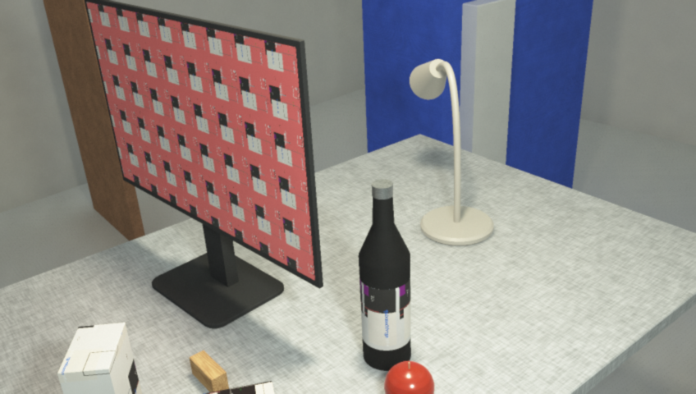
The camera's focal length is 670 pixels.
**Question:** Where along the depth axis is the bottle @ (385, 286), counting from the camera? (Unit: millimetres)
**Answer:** about 966 mm

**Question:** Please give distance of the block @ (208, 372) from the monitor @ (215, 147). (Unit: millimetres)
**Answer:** about 349 mm

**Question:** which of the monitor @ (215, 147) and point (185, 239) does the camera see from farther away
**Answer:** point (185, 239)

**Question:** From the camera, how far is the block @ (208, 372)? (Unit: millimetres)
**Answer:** about 1001 mm

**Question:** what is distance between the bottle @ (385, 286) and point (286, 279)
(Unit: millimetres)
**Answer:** about 356 mm

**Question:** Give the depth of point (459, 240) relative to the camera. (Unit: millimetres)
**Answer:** about 1347 mm

